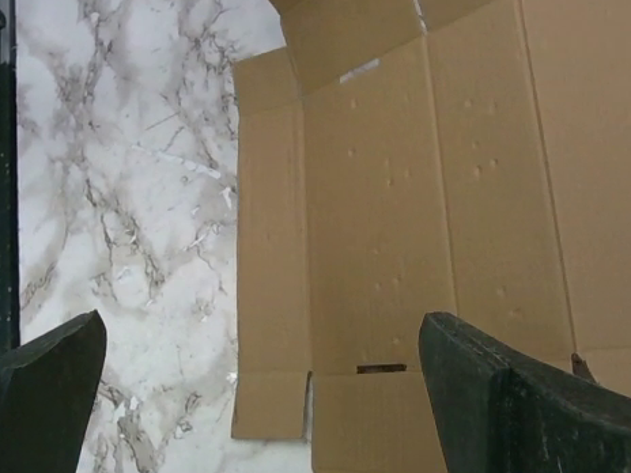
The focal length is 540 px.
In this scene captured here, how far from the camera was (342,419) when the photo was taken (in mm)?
288

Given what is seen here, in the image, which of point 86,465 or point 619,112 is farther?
point 86,465

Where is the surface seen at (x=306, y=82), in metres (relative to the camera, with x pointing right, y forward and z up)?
(-0.006, 0.347, 0.099)

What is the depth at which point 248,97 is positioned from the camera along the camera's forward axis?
1.230 feet

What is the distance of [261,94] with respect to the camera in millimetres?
368

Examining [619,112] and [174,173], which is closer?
[619,112]

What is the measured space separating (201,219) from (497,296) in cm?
21.4

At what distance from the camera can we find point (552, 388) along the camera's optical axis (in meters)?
0.092

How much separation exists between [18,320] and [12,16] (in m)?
0.355

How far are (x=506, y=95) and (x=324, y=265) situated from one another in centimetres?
13.3

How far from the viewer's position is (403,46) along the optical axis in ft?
0.990

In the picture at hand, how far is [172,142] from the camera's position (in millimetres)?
418

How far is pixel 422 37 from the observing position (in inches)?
11.58

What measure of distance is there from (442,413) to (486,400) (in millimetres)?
30

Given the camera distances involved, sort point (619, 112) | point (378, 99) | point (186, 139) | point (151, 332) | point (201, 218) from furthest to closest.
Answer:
point (186, 139), point (201, 218), point (151, 332), point (378, 99), point (619, 112)

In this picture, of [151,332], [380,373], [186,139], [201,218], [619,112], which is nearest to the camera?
[619,112]

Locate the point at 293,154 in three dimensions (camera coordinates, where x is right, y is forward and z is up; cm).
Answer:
(-1.5, 34.8, 5.3)

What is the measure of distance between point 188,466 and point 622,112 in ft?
0.940

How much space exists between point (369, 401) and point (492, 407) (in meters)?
0.187

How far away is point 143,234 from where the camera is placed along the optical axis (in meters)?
0.386

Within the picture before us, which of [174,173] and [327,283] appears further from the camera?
[174,173]

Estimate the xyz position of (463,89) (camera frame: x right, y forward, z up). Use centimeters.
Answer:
(7.3, 27.4, 7.4)

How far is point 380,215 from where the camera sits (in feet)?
0.973
